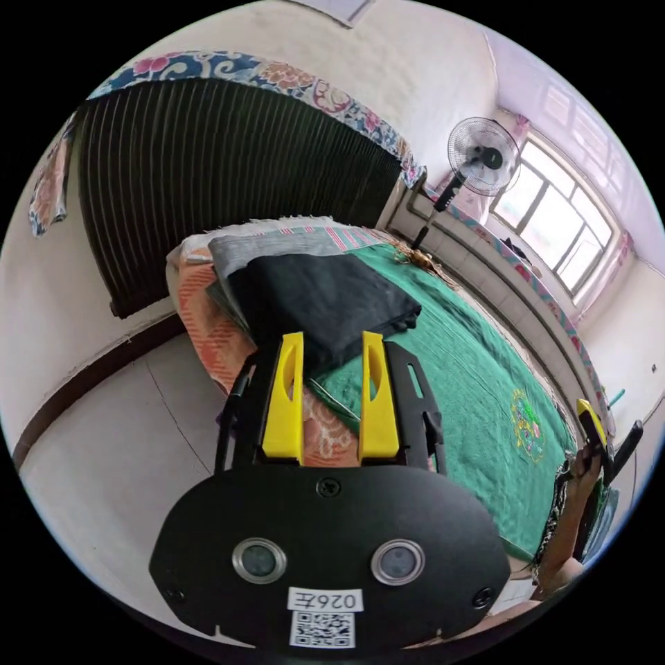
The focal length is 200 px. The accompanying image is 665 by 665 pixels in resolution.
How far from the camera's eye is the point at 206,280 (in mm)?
323

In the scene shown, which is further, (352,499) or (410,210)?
(410,210)

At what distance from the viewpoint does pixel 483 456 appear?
29.2 cm

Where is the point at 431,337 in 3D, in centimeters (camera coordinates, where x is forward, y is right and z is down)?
(49.7, 26.0, 0.0)

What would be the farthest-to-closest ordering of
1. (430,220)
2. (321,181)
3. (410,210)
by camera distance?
(410,210) → (430,220) → (321,181)

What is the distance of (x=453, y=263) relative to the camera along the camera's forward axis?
1365 mm

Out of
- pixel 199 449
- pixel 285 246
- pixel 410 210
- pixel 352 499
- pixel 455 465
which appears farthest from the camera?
pixel 410 210

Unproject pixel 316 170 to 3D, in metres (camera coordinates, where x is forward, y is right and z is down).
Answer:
(0.510, -0.066, -0.559)

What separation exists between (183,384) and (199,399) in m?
0.086

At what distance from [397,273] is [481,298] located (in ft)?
3.776

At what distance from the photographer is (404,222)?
1.437 meters

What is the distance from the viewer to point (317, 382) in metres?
0.300

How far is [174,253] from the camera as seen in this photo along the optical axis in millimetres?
338

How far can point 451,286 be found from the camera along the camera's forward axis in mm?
826

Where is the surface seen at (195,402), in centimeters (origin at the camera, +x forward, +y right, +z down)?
(54.4, -47.9, 22.4)

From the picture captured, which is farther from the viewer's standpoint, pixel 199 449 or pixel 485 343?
pixel 485 343

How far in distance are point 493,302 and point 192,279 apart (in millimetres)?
1856

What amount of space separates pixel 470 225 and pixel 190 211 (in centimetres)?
167.7

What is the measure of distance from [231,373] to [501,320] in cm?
184.6

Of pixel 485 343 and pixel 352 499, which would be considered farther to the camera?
pixel 485 343

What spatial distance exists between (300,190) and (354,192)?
1.032 ft

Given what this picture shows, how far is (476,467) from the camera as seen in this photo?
272 millimetres

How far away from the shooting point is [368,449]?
62mm
